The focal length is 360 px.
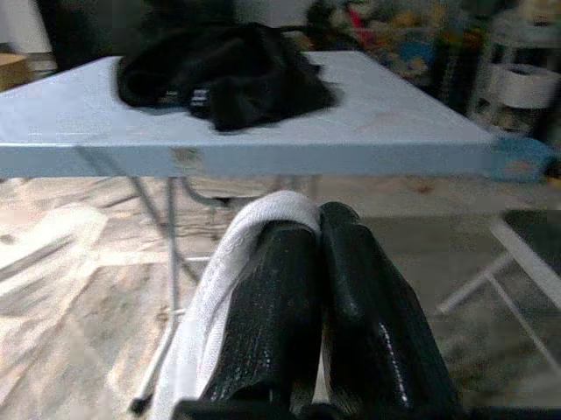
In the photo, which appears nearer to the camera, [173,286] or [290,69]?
[290,69]

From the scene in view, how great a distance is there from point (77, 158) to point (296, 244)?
0.441 metres

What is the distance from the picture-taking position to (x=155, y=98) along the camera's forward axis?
0.535 meters

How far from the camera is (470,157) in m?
0.440

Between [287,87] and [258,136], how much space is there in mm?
105

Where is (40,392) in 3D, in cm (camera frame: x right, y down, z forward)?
(-63.0, 49.2, 94.6)

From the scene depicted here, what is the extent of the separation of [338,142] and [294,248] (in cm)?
37.4

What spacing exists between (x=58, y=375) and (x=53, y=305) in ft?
0.974

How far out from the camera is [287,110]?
50.0cm

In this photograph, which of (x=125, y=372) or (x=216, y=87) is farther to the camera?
(x=125, y=372)

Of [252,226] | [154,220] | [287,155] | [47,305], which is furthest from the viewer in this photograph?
[47,305]

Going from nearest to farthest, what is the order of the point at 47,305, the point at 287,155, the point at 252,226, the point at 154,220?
the point at 252,226 → the point at 287,155 → the point at 154,220 → the point at 47,305

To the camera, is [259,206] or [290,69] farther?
[290,69]

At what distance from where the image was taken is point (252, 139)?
43.7 centimetres

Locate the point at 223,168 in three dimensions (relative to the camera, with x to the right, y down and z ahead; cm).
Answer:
(-6.8, -4.8, 44.1)

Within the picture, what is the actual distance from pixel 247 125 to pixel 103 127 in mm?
195

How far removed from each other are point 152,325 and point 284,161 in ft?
2.979

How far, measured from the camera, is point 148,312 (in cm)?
117.1

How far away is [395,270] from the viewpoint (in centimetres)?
6.9

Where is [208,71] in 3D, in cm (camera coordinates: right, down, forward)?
(-10.4, -19.9, 52.0)

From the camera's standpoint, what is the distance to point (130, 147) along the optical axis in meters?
0.426

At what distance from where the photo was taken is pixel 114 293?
1.247m

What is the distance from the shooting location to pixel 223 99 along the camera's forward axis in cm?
46.4
